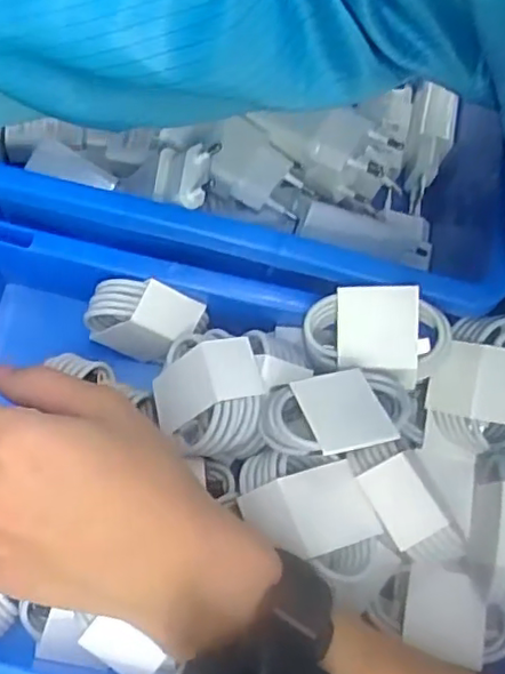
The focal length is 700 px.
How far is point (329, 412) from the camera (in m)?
0.291
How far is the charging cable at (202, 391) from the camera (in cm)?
33.7
